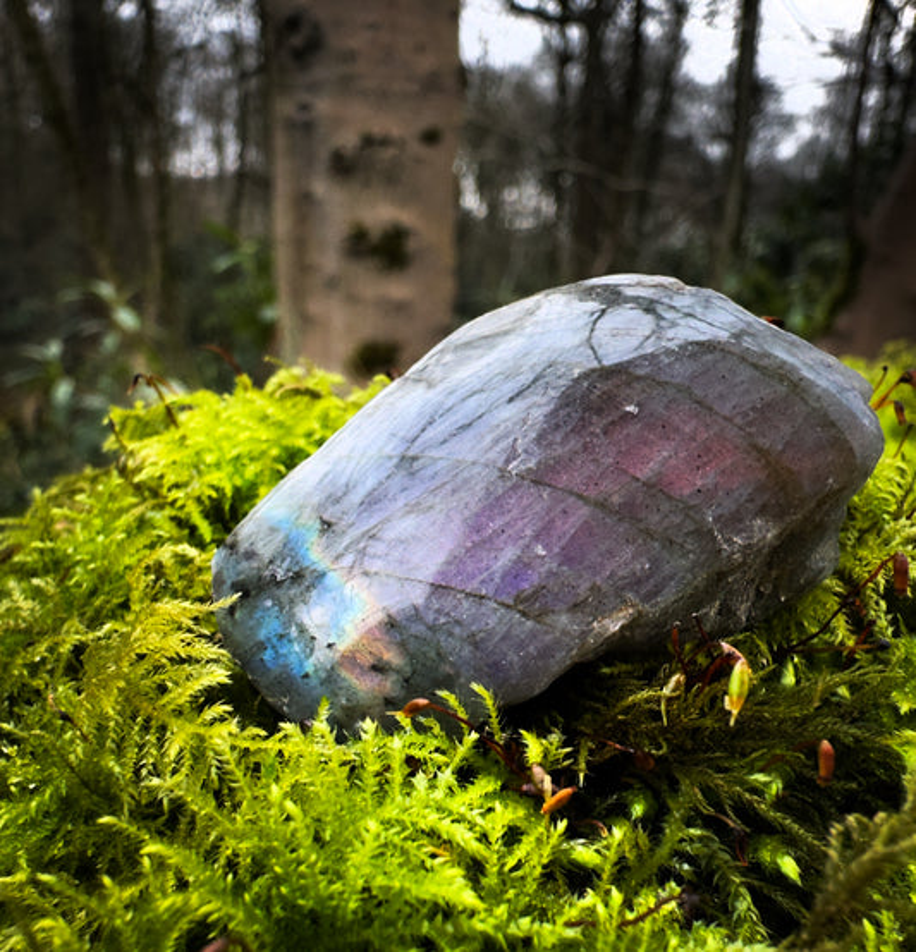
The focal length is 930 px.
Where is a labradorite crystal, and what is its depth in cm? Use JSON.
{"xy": [549, 502], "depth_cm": 8.1}
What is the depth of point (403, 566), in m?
0.081
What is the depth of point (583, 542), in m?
0.080
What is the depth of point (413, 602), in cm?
7.9
